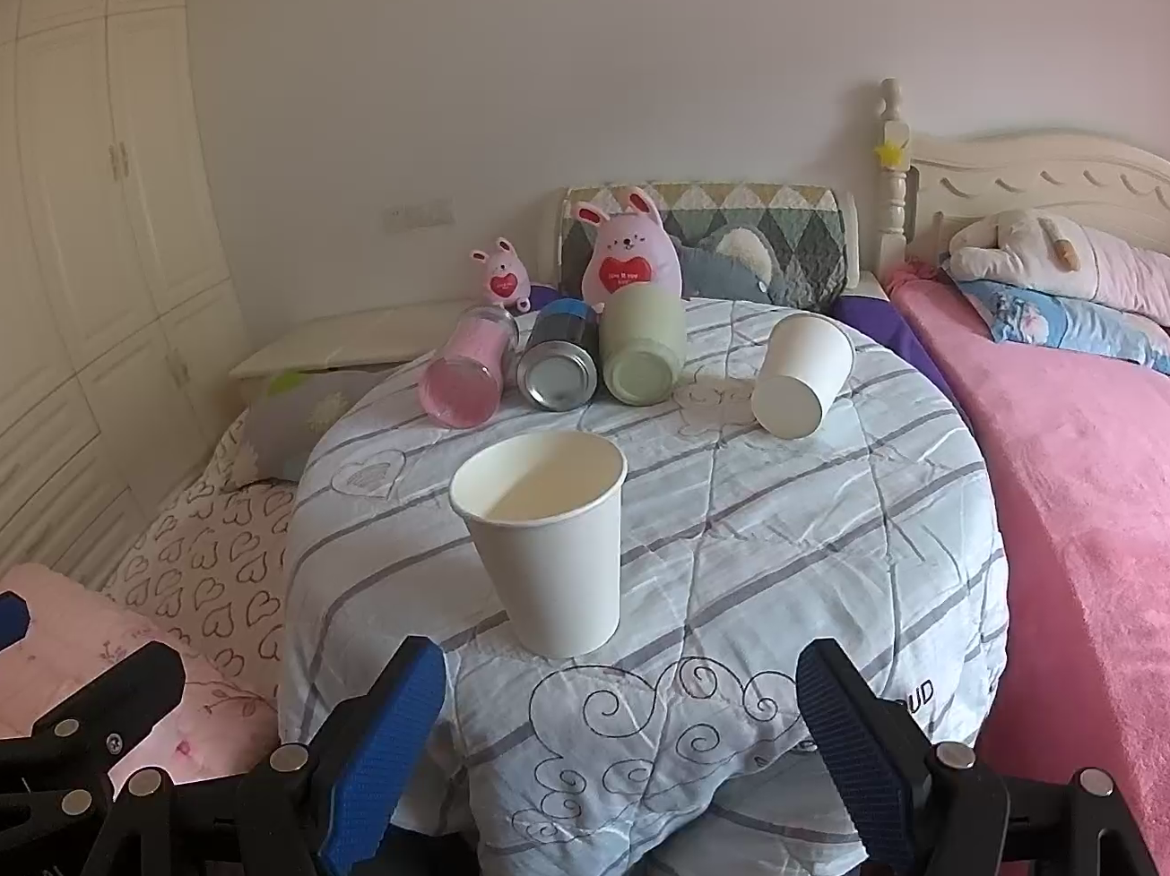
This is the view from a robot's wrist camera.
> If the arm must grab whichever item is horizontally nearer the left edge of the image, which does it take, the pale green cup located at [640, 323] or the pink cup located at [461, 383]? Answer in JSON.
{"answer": "the pink cup"}
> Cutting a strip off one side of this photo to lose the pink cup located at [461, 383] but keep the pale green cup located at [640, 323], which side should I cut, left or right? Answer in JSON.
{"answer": "left"}
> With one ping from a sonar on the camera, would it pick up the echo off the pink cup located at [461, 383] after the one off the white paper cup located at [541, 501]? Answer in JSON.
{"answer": "yes"}
